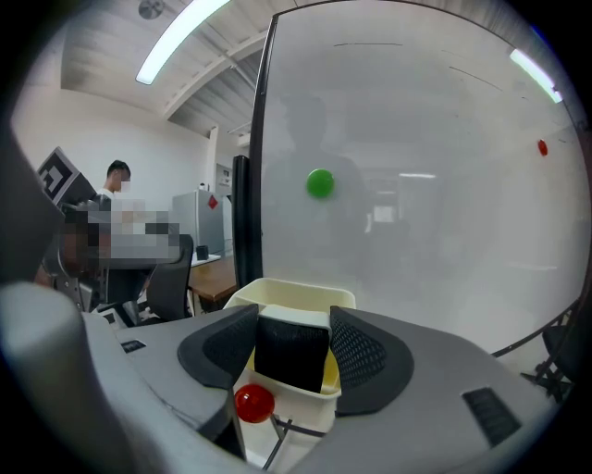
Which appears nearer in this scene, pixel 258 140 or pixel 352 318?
pixel 352 318

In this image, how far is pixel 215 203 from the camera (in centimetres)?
205.9

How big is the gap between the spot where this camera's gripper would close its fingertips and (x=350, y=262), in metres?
0.100

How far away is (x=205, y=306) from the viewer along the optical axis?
87.6 centimetres

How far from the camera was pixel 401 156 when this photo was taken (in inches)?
5.31

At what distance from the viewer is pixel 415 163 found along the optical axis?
130 millimetres

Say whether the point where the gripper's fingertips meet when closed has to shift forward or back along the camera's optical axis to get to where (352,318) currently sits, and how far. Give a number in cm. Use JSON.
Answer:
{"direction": "back", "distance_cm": 2.8}

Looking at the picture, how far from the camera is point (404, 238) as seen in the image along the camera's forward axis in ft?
0.472

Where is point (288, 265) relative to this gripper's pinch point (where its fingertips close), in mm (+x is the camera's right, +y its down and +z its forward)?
(-5, -12, 92)

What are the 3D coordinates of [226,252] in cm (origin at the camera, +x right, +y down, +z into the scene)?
(-149.2, 32.7, 278.4)

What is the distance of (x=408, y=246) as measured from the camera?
0.143 meters

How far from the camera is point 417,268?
14.1 centimetres

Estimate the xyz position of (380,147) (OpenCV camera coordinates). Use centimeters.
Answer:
(10.5, -11.1, 14.2)

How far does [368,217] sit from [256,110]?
261 mm

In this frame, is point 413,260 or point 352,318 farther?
point 413,260

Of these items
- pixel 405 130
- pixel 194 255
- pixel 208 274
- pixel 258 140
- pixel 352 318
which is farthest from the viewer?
pixel 194 255

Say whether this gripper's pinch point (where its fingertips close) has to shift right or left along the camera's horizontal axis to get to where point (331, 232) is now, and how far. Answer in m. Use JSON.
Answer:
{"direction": "right", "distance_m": 0.051}

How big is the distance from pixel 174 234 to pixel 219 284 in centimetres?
43.5

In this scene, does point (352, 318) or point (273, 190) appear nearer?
point (352, 318)

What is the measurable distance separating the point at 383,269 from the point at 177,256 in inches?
39.15

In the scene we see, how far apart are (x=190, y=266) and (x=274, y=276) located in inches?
30.79

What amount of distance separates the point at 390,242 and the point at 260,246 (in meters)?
0.176

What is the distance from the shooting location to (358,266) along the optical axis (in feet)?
0.545

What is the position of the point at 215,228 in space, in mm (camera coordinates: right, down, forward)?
(-1328, -143, 2128)

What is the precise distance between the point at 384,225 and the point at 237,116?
135.16 inches

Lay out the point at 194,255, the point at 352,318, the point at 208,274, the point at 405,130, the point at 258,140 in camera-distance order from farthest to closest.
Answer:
1. the point at 194,255
2. the point at 208,274
3. the point at 258,140
4. the point at 405,130
5. the point at 352,318

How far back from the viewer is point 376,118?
0.138 meters
